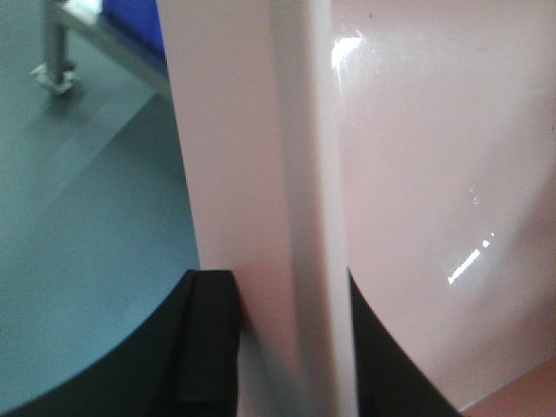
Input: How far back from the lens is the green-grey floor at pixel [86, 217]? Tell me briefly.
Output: The depth is 997 mm.
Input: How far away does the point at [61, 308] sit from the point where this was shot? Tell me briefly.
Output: The point at [61, 308] sits about 936 mm away.
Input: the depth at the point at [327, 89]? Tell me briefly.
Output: Close to 75 mm.
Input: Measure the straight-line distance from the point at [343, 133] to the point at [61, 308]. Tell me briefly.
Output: About 950 mm apart.
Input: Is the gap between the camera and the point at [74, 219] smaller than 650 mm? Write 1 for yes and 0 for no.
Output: 0
